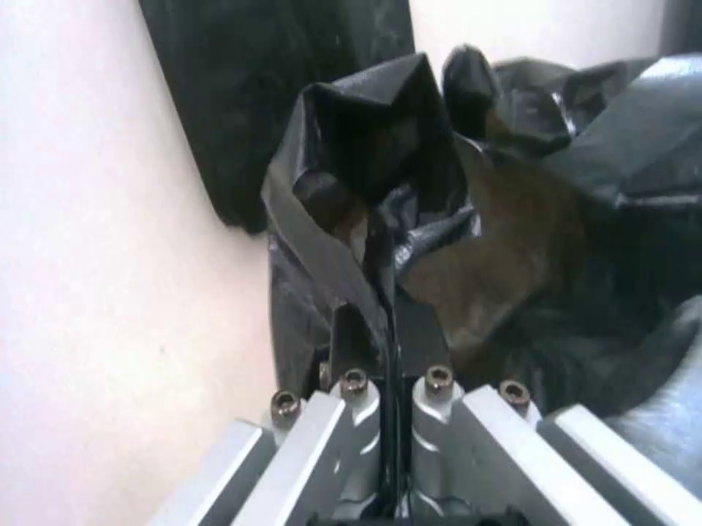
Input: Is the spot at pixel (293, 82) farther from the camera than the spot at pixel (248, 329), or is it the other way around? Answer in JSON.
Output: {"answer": "spot at pixel (248, 329)"}
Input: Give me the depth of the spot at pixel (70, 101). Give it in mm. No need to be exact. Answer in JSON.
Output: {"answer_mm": 323}
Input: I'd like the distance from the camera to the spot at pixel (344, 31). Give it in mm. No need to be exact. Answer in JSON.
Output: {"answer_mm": 368}
